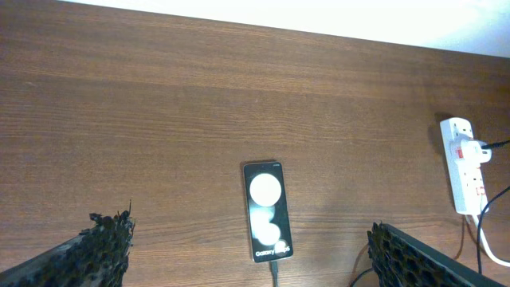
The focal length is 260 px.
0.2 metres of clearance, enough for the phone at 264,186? Yes.
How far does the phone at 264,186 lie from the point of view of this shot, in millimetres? Somewhere near 459 millimetres.
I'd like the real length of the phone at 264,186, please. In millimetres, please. Somewhere around 166 millimetres.
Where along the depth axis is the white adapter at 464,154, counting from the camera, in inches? 20.4 inches, roughly.
